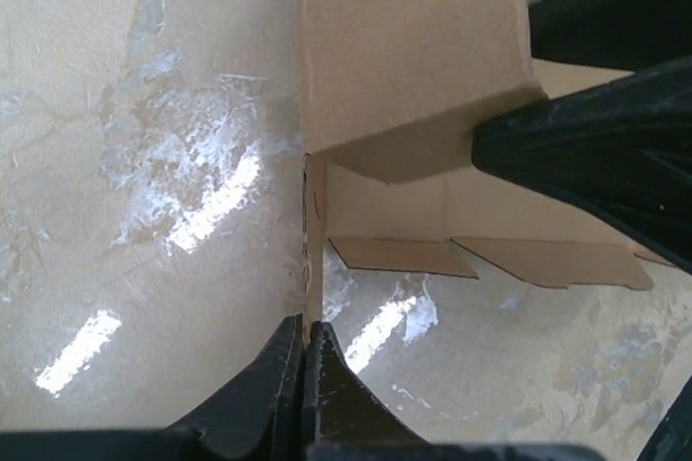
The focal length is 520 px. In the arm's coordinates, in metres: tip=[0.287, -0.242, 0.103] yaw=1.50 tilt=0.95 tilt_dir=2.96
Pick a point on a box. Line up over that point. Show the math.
Box: at (414, 8)
Where the gripper would land: (284, 317)
Offset right in the picture ~ 0.018 m
Offset up in the picture ~ 0.074 m
Picture right, in the arm's axes = (cos(yaw), sin(yaw)) = (cos(1.50), sin(1.50)) = (0.071, 0.997)
Picture up, in the arm's axes = (-sin(yaw), cos(yaw)) = (-0.997, 0.071)
Move = offset right * picture right + offset up * picture up = 0.018 * (0.071, 0.997) + 0.074 * (-0.997, 0.071) = (-0.072, 0.023) m
Target = tip + move = (0.287, -0.242) + (-0.072, 0.023) = (0.215, -0.219) m
Length of the move = sqrt((-0.072)**2 + 0.023**2) = 0.076 m
Lined up before the move (within 0.02 m)? 0.076 >= 0.02, so no
